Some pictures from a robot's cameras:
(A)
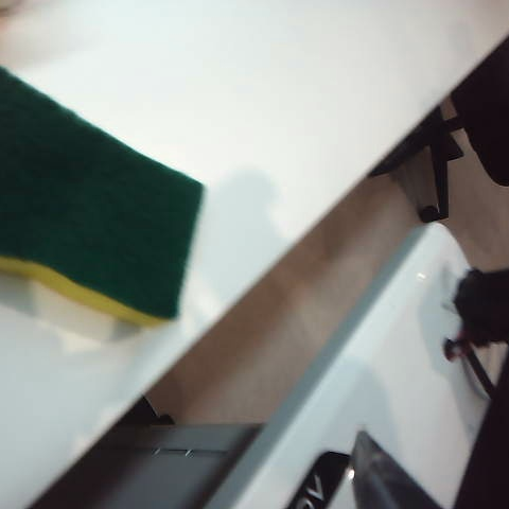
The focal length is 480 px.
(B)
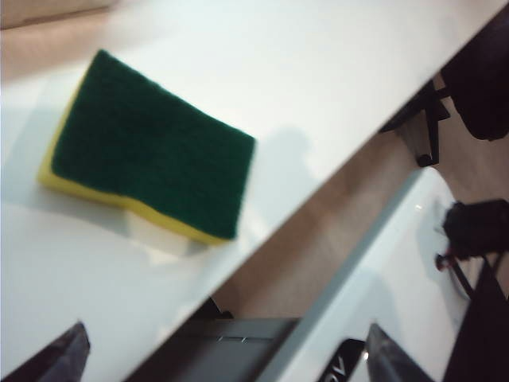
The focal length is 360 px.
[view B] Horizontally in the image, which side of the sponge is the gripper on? Right
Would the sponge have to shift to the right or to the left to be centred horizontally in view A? Right
